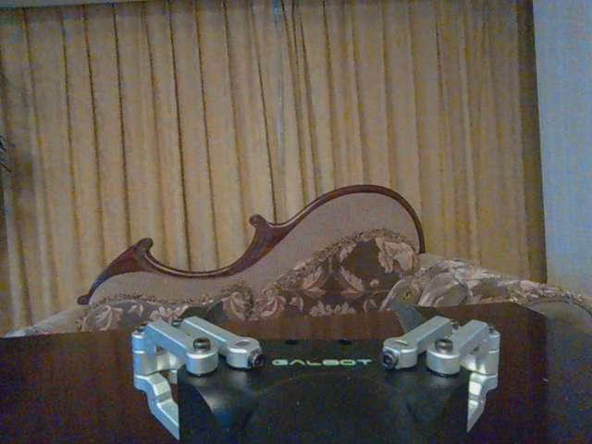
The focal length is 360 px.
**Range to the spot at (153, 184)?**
~2.24 meters

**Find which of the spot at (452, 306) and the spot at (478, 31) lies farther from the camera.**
the spot at (478, 31)

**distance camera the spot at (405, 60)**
~2.26 meters

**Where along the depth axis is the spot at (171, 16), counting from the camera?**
~2.20 meters

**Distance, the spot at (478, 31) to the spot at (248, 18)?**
~1.44 meters

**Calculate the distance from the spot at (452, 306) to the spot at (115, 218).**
~2.16 meters

